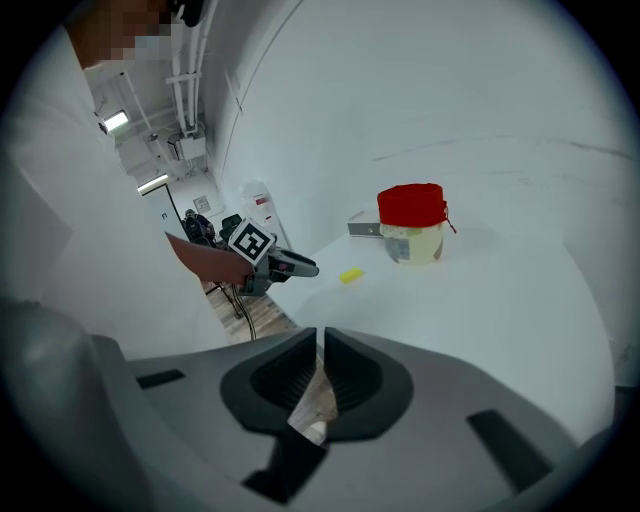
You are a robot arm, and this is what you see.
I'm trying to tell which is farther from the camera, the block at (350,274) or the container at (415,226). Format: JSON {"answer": "block"}
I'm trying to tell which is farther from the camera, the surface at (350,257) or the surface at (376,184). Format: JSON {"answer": "surface at (376,184)"}
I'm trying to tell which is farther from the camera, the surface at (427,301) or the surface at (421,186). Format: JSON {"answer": "surface at (421,186)"}
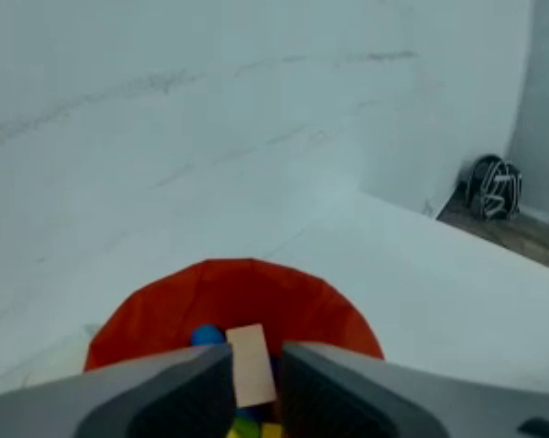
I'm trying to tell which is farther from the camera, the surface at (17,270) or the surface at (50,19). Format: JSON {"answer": "surface at (17,270)"}
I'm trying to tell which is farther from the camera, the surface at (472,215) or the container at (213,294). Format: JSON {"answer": "surface at (472,215)"}
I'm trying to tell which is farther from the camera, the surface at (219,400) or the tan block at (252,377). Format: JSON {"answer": "tan block at (252,377)"}
